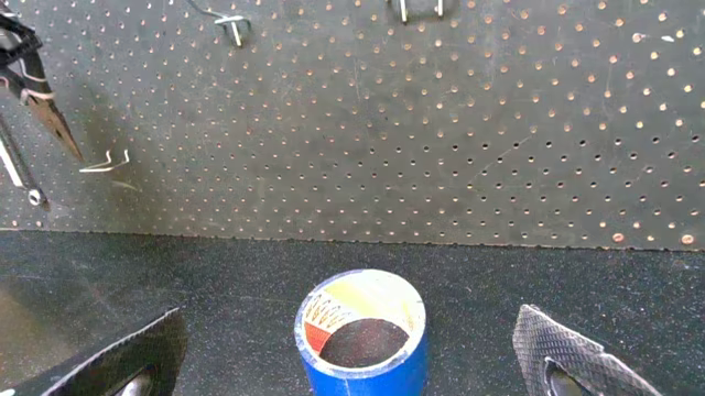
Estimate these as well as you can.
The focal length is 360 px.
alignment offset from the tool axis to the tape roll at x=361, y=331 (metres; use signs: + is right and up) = [0.006, -0.154]
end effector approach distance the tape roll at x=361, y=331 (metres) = 0.131
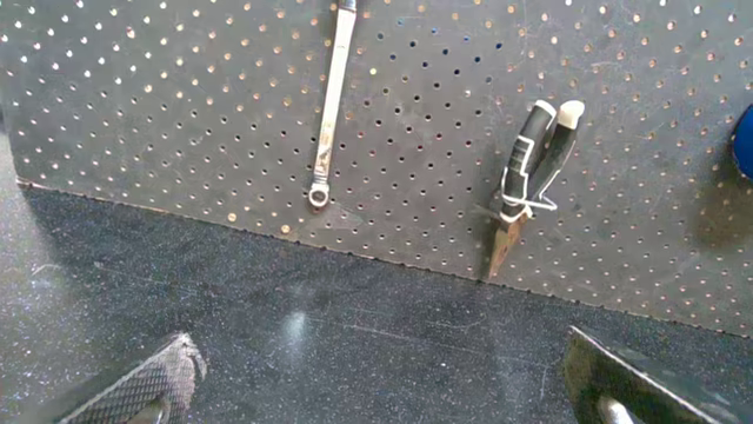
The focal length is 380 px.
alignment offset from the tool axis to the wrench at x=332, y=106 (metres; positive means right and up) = [-0.045, 0.014]
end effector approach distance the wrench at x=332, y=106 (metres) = 0.240
